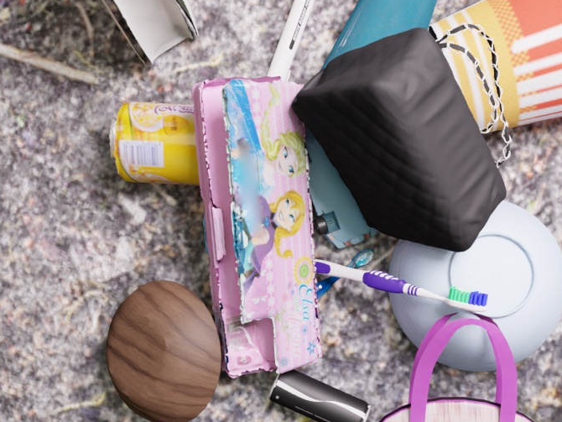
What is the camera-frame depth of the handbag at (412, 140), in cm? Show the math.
Edge pixels: (355, 48), (456, 251)
Actual span across the view ≈ 17.0 cm
Apparent span = √((456 − 355)² + (251 − 48)²) = 227 px
Focal length ≈ 770 px
Distance from the camera = focal length × actual span ÷ apparent span = 770 × 17.0 ÷ 227 = 57.7 cm
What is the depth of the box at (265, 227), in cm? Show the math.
Edge pixels: (244, 78), (273, 371)
Actual span across the view ≈ 22.7 cm
Apparent span = √((273 − 244)² + (371 − 78)²) = 294 px
Distance from the camera = focal length × actual span ÷ apparent span = 770 × 22.7 ÷ 294 = 59.5 cm
